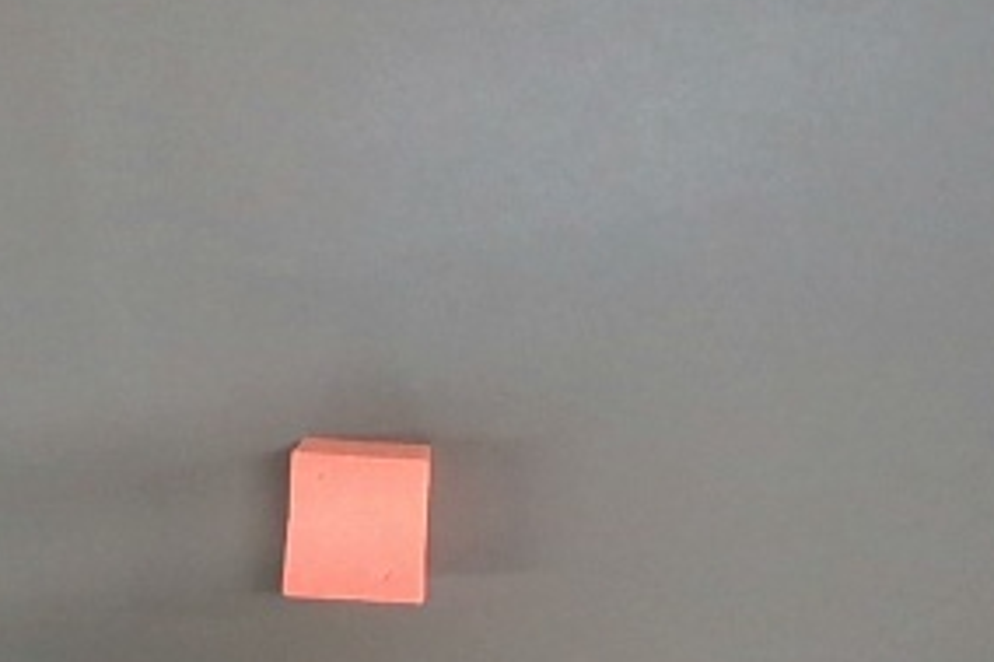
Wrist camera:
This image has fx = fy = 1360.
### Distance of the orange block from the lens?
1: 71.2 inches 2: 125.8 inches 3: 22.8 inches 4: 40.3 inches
3

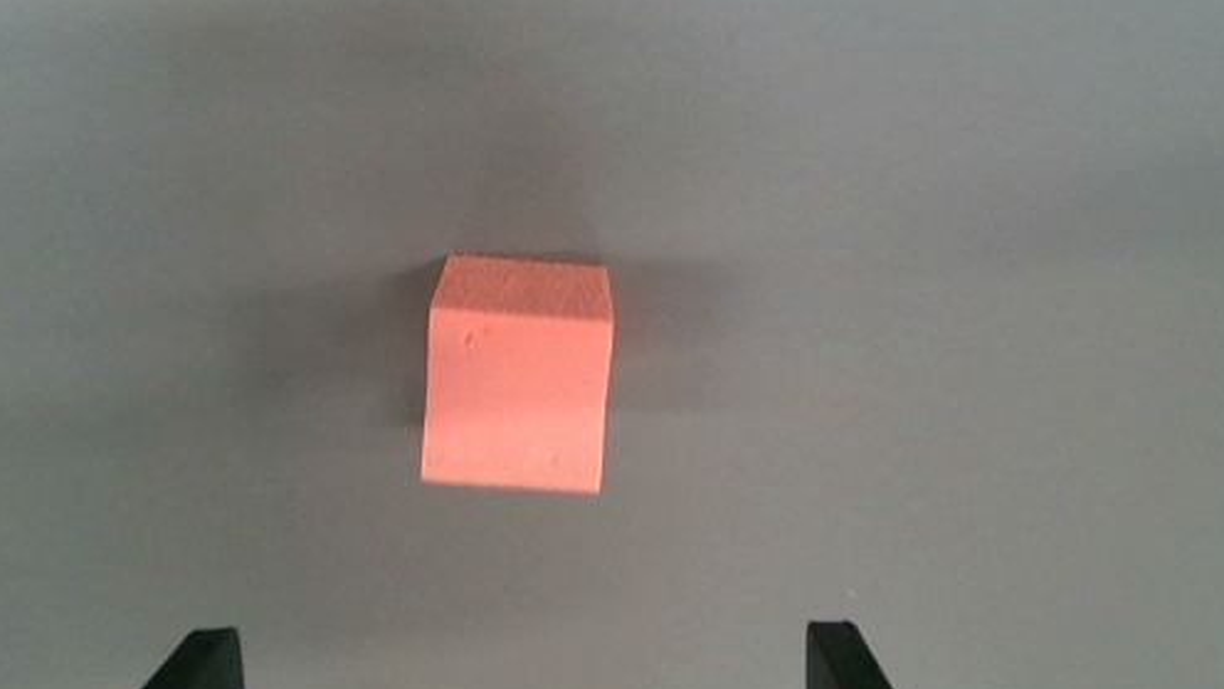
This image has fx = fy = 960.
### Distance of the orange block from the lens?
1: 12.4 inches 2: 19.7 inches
1

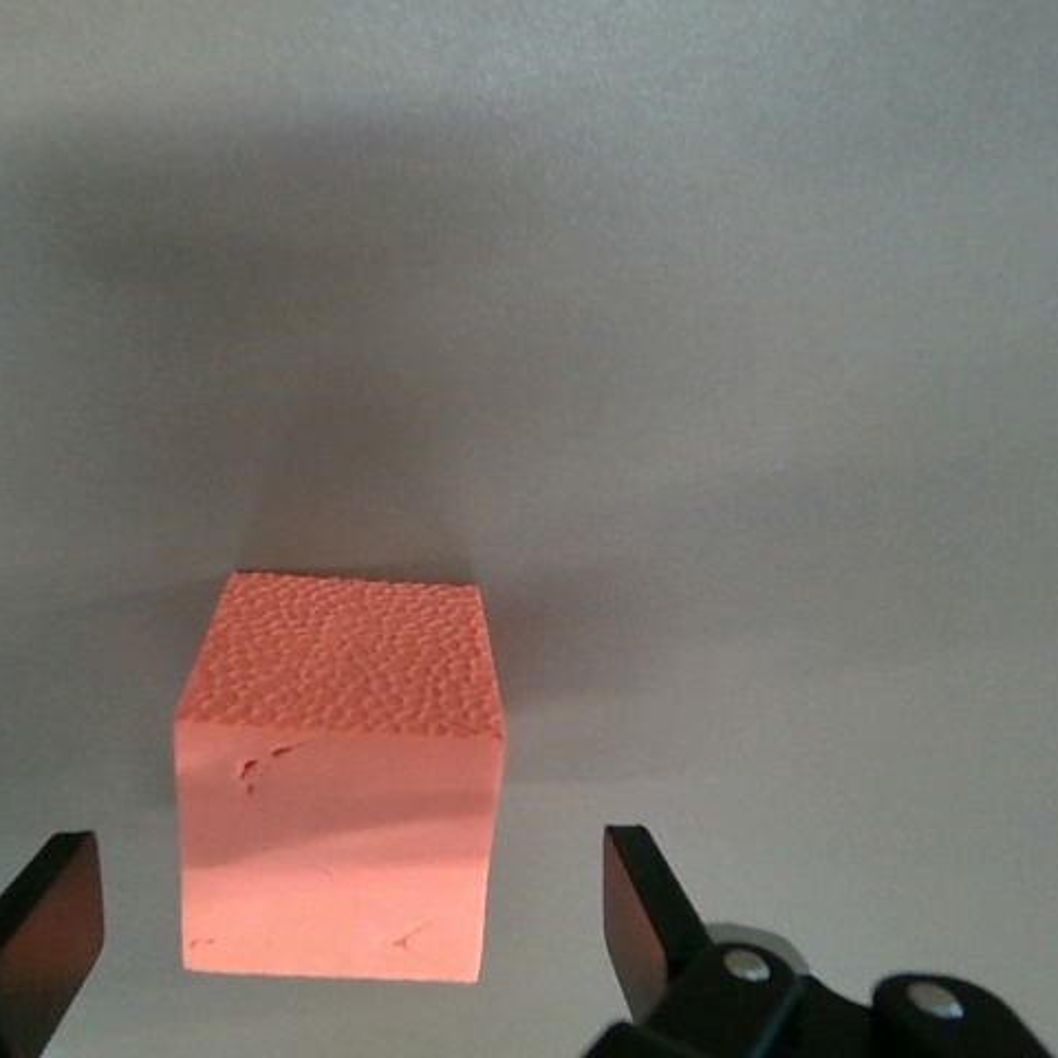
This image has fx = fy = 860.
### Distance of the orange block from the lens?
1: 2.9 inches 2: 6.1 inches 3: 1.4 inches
2

